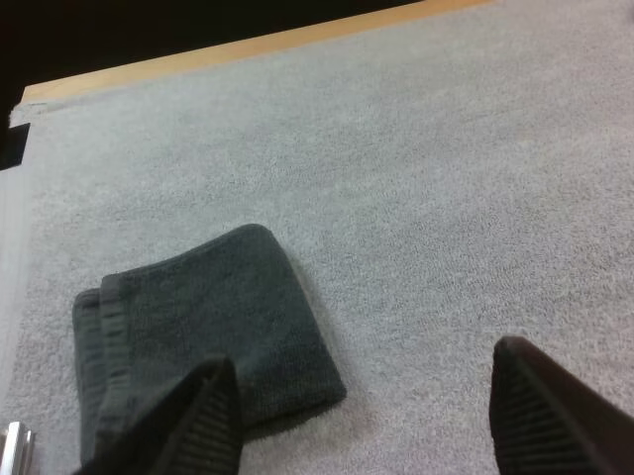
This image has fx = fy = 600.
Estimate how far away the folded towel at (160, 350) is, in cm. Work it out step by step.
True size ≈ 14.5 cm
Endpoints: (76, 375), (310, 308)
Apparent size = sqrt((310 - 76)^2 + (375 - 308)^2) = 243 px
Depth = focal length * true size / apparent size = 600 * 14.5 / 243 = 35.8 cm
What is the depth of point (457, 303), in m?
0.386
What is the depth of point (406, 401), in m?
0.348
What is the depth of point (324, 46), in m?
0.627
